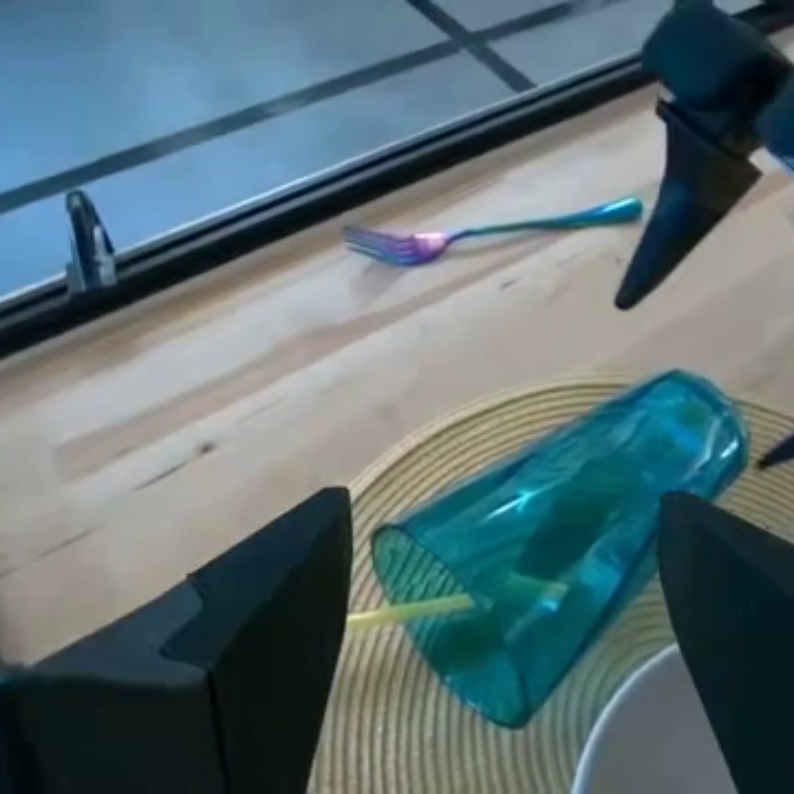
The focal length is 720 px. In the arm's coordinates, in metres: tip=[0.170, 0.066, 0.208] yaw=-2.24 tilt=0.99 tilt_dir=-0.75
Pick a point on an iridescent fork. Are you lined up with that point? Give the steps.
Iridescent fork: at (492, 232)
Going straight down, the gripper lands at: (411, 778)
Gap right in the image ~ 0.041 m
Gap up in the image ~ 0.324 m
Image right, in the arm's axes = (cos(yaw), sin(yaw)) = (cos(-2.24), sin(-2.24)) = (-0.620, -0.784)
Image up, in the arm's axes = (-sin(yaw), cos(yaw)) = (0.784, -0.620)
Move = gap right * image right + gap up * image up = 0.041 * (-0.620, -0.784) + 0.324 * (0.784, -0.620) = (0.229, -0.233) m
Target = tip + move = (0.170, 0.066) + (0.229, -0.233) = (0.399, -0.167) m
Length of the move = sqrt(0.229**2 + (-0.233)**2) = 0.327 m
Lined up (within 0.02 m)? 0.327 >= 0.02, so no
